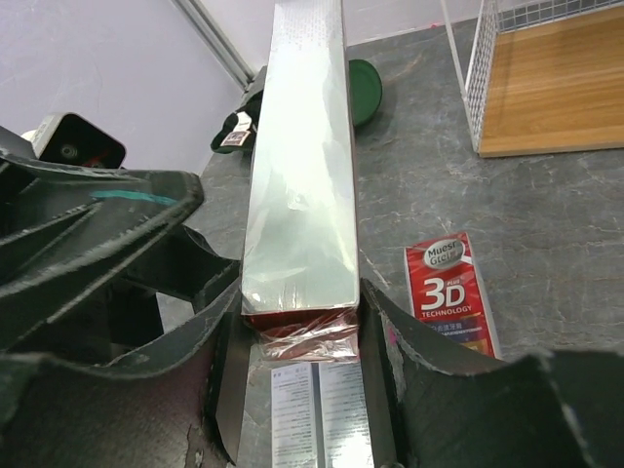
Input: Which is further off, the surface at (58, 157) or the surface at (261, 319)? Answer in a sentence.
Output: Between the surface at (58, 157) and the surface at (261, 319), the more distant from the lens is the surface at (58, 157).
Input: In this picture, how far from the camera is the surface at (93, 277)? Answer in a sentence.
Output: Along the camera's viewing axis, the surface at (93, 277) is 10.9 cm out.
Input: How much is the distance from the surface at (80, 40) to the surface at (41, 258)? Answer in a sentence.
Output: The actual distance between the surface at (80, 40) and the surface at (41, 258) is close to 59.5 cm.
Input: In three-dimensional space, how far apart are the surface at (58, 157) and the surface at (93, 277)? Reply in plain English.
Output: Straight-line distance, the surface at (58, 157) to the surface at (93, 277): 14.0 cm.
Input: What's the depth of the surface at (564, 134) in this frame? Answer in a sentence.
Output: The surface at (564, 134) lies at roughly 35.8 cm from the camera.
